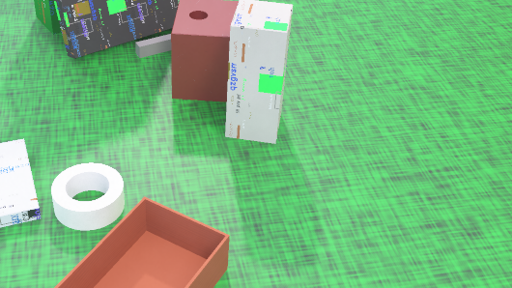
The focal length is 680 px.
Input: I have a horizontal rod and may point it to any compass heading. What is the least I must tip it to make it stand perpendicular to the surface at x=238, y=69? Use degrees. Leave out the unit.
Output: 0
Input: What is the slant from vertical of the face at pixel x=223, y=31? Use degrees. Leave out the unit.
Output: 89
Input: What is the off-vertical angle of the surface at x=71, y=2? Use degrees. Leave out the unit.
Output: 19
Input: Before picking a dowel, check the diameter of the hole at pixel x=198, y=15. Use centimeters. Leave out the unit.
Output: 1.7
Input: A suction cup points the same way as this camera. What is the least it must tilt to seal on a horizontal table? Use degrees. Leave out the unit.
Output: 51
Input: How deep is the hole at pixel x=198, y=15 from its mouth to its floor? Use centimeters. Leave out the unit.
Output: 0.8
